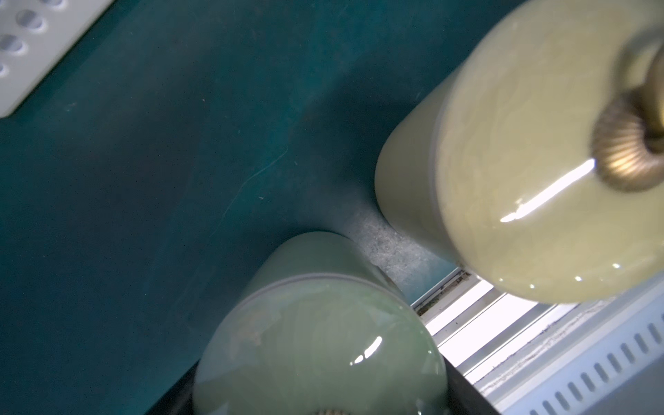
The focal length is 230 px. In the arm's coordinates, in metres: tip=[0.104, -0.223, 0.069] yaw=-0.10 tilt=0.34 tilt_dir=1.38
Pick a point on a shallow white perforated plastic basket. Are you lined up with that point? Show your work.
Shallow white perforated plastic basket: at (65, 18)
Going straight down, the gripper lands at: (325, 293)
Gap right in the image ≈ -0.125 m
Gap up in the image ≈ 0.141 m
Image right, in the arm's axes = (cos(yaw), sin(yaw)) = (cos(-0.10), sin(-0.10)) = (0.995, -0.100)
Image up, in the arm's axes = (-sin(yaw), cos(yaw)) = (0.100, 0.995)
Move = gap right · image right + gap up · image up = -0.125 · (0.995, -0.100) + 0.141 · (0.100, 0.995) = (-0.110, 0.153) m
Goal = tip + move = (0.104, -0.223) + (-0.110, 0.153) = (-0.006, -0.070) m
Length of the move = √((-0.110)² + 0.153²) = 0.188 m
Lined up (within 0.02 m)? 0.188 ≥ 0.02, so no
